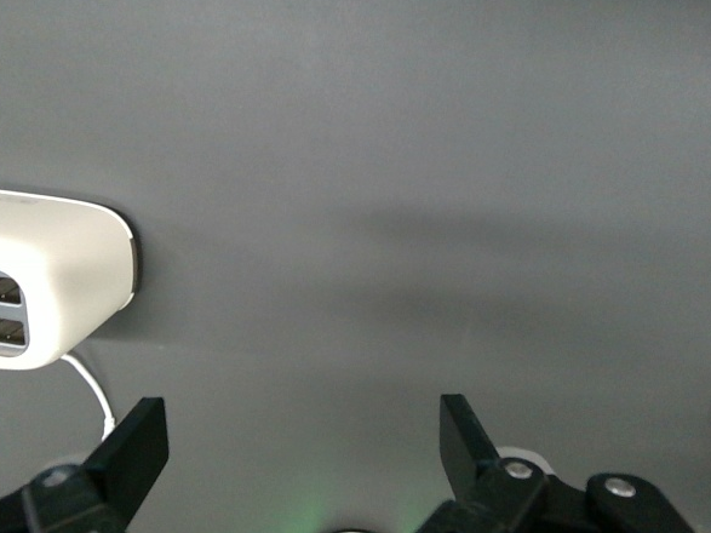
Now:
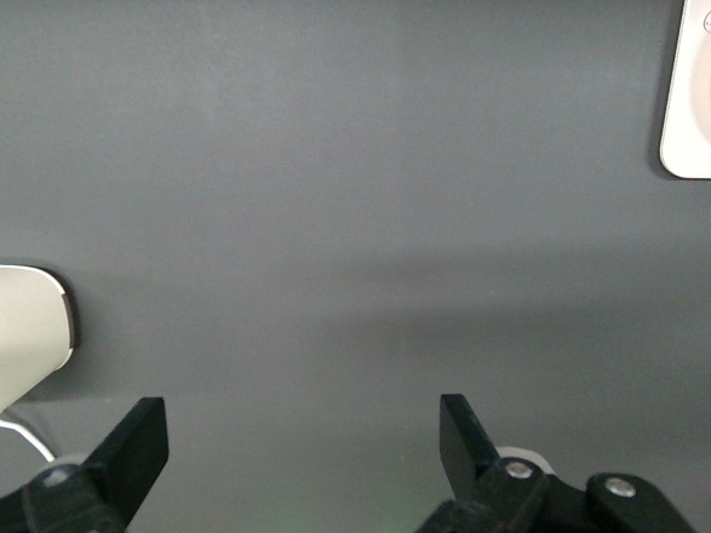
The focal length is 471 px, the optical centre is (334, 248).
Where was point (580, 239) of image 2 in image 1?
[680, 260]
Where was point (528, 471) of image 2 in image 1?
on the gripper
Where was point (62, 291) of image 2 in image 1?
[130, 235]
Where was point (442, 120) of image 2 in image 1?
[558, 112]
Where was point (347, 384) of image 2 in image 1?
[401, 369]
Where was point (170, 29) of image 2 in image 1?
out of view
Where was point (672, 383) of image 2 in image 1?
out of view
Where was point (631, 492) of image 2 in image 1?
on the gripper
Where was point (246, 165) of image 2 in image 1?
[337, 131]
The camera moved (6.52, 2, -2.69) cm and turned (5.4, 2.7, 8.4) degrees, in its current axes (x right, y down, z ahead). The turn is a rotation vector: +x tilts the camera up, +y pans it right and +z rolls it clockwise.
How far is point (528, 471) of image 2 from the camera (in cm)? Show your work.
Same point in image 1: it moves with the camera, so can't triangulate
Depth ≈ 10.4 cm
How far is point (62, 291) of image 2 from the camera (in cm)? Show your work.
Same point in image 1: (130, 235)
Lens distortion: small
Without the rotation = (130, 235) rotated by (-5.4, -2.7, -8.4) degrees = (106, 312)
Parallax in x = 106 - 62 = 44 px
Pixels from centre = 106 - 334 = -228 px
Depth = (focal length × move right - pixels from centre × move ahead) / parallax = (471 × 6.52 - (-228) × (-2.69)) / 44 = (3070.92 - 613.32) / 44 = 2457.6 / 44 = 55.9 cm
